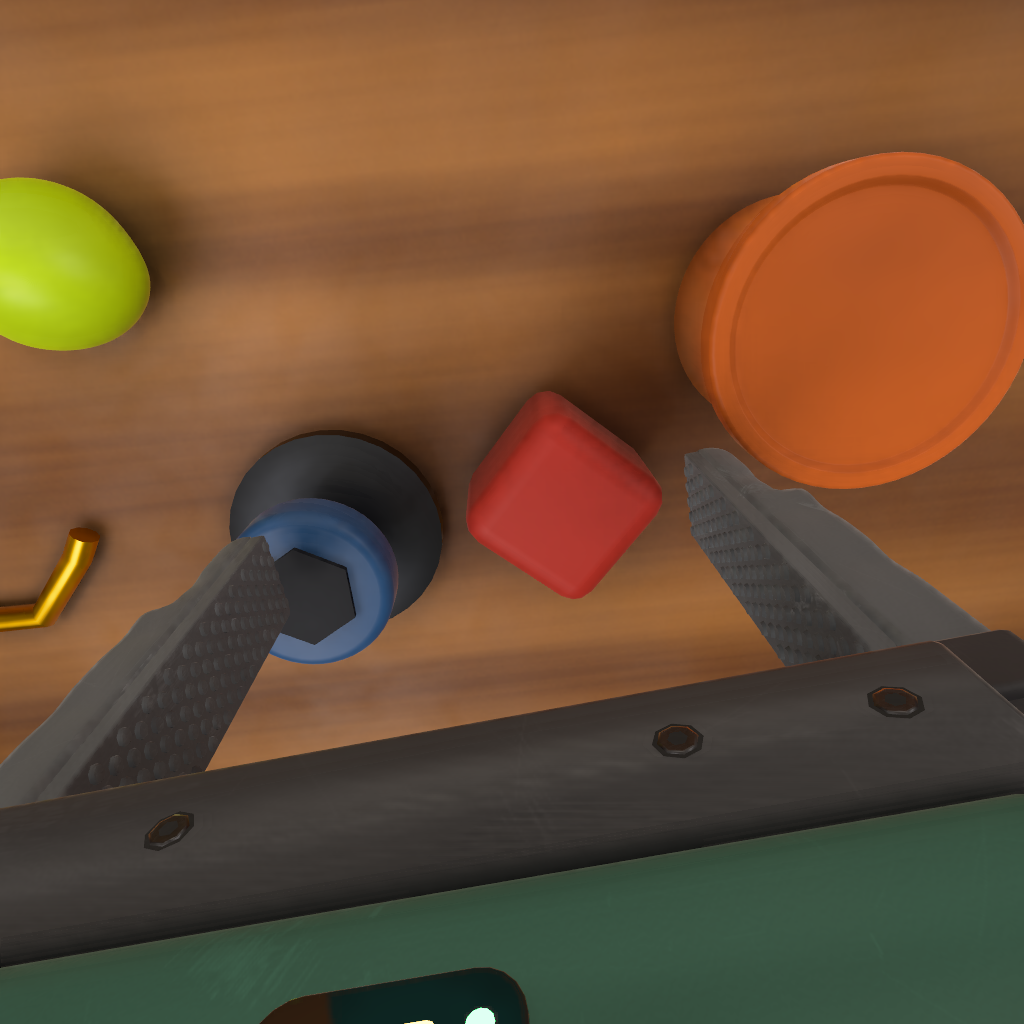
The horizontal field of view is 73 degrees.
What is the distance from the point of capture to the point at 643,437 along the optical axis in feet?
0.816

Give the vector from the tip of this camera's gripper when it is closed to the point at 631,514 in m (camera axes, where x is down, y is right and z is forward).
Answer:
(-0.005, 0.044, 0.022)

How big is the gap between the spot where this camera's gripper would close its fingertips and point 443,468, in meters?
0.071

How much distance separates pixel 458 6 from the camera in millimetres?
201

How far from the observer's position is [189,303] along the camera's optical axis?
0.228 meters

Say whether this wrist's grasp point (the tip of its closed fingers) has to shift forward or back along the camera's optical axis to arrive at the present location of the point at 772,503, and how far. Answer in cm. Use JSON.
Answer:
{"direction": "back", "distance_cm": 4.8}

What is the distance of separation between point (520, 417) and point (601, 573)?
0.057 metres

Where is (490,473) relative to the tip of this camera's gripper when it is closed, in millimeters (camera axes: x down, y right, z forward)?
(-18, 2, 31)

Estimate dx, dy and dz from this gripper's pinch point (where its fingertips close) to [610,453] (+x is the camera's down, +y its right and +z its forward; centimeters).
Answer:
(-2.3, 3.7, 1.9)

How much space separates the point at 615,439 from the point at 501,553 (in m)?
0.055

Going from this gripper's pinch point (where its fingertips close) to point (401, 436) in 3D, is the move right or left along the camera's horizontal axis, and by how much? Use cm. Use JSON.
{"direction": "left", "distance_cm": 3.1}

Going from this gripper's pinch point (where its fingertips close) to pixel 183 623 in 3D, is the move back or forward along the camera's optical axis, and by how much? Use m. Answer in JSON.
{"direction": "back", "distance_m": 0.045}

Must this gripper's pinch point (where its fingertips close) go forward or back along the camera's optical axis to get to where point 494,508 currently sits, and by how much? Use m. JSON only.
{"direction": "forward", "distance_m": 0.021}

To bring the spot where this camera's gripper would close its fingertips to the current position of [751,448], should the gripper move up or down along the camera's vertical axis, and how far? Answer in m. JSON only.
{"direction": "up", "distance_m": 0.023}

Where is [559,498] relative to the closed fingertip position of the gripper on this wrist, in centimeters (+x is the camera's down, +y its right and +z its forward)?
(-1.0, 2.2, 1.9)

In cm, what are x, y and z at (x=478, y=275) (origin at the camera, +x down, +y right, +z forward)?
(-7.7, -1.1, 22.7)

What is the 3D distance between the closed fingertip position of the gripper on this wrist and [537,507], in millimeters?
27

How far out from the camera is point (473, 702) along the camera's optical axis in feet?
0.941

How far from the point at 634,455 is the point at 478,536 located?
0.192 ft

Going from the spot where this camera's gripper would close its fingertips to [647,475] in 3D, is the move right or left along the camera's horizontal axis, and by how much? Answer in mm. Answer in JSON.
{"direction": "right", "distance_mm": 49}
